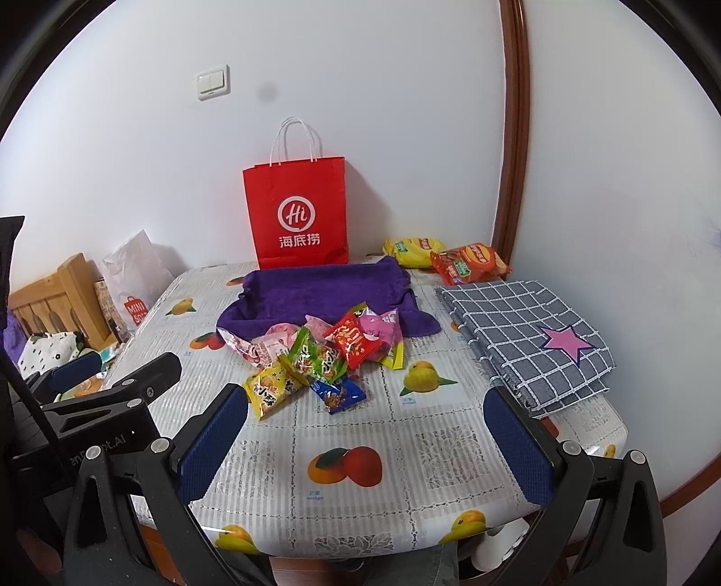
| the green snack packet at pixel <316, 361> estimated length | 77 mm |
| nearer to lens (the yellow chip bag at pixel <411, 253> / the green snack packet at pixel <316, 361>) | The green snack packet |
| the red paper bag at pixel <296, 200> depth (from camera) | 570 mm |
| the grey checked cloth at pixel <529, 341> / the green snack packet at pixel <316, 361> distance | 345 mm |
